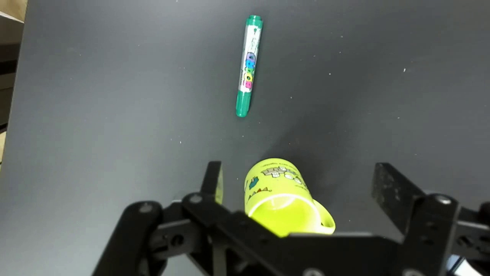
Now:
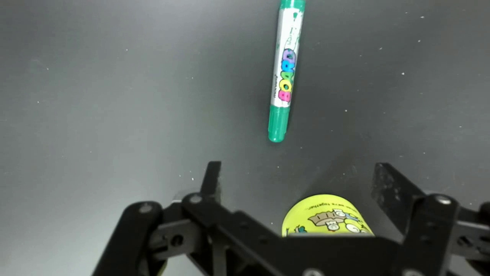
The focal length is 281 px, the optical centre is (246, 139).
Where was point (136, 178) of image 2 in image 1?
[138, 139]
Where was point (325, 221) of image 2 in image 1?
[271, 172]
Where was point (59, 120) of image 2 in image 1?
[85, 93]
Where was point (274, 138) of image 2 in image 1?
[240, 114]
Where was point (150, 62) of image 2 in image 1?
[154, 55]
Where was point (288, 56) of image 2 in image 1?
[250, 57]
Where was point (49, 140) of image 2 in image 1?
[76, 107]
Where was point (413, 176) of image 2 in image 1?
[338, 147]
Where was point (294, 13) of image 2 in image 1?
[255, 29]
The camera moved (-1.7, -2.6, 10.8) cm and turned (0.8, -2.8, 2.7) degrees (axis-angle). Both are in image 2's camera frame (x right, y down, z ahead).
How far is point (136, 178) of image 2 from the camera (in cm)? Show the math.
Match in image 1: (138, 139)
Lens distortion: small
With the camera's turn undone = (138, 139) rotated by (-0.8, 2.8, -2.7) degrees = (154, 148)
Disparity in y = 148 - 178 = -30 px
Pixels from centre = 148 - 139 = 9 px
Depth = (focal length * move down - pixels from centre * move ahead) / disparity = (281 * (-2.6) - 9 * 10.8) / (-30) = (-730.6 - 97.2) / (-30) = -827.8 / (-30) = 27.6 cm
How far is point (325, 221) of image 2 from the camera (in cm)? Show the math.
Match in image 1: (271, 172)
Lens distortion: small
With the camera's turn undone = (271, 172) rotated by (-0.8, 2.8, -2.7) degrees = (287, 175)
Disparity in y = 175 - 221 = -46 px
Pixels from centre = 175 - 139 = 36 px
Depth = (focal length * move down - pixels from centre * move ahead) / disparity = (281 * (-2.6) - 36 * 10.8) / (-46) = (-730.6 - 388.8) / (-46) = -1119.4 / (-46) = 24.3 cm
